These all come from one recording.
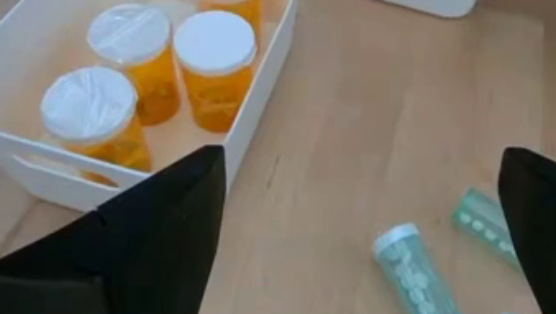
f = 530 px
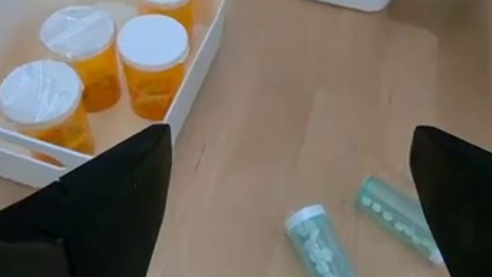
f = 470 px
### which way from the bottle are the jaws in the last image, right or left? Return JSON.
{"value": "right"}

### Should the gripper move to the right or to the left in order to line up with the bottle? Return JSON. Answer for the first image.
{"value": "left"}

